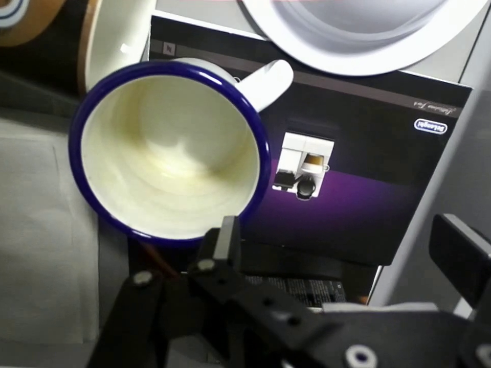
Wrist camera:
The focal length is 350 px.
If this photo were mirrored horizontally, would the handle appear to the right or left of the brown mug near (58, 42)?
Left

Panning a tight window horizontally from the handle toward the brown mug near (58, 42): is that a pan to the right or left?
Left

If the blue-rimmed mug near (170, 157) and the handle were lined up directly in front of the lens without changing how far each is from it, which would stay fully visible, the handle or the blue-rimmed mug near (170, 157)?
The handle

